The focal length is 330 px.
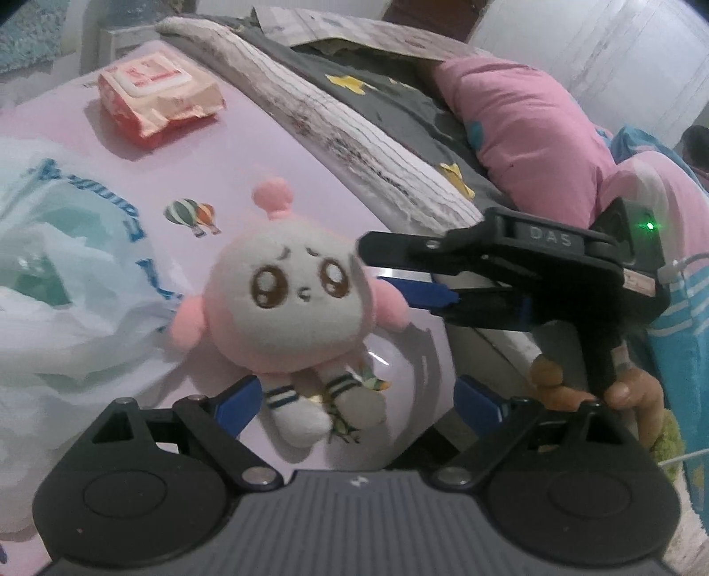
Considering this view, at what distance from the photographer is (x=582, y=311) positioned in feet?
0.513

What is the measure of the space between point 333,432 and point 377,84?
52.0 cm

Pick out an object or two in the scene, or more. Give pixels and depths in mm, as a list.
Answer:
- wipes pack [159,99]: 244 mm
- plush toy [294,319]: 154 mm

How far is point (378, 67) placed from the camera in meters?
0.542

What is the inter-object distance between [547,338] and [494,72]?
0.485 m

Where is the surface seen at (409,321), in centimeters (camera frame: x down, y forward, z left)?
(1.6, 25.8, -4.0)

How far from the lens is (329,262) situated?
0.537 ft

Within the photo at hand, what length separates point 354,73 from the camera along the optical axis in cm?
45.7

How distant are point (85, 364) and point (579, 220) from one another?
46.1 centimetres

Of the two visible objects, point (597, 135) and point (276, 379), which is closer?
point (276, 379)

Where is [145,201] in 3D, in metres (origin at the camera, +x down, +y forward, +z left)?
(-0.083, 0.224, 0.178)

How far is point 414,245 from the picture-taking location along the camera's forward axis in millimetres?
157

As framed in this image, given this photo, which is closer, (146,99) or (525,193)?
(146,99)

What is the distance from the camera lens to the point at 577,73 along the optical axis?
1.446 m

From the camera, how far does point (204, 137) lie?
289 millimetres

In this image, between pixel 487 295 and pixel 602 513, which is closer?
pixel 602 513

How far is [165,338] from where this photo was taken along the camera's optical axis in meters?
0.154

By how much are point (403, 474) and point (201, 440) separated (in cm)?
4.9
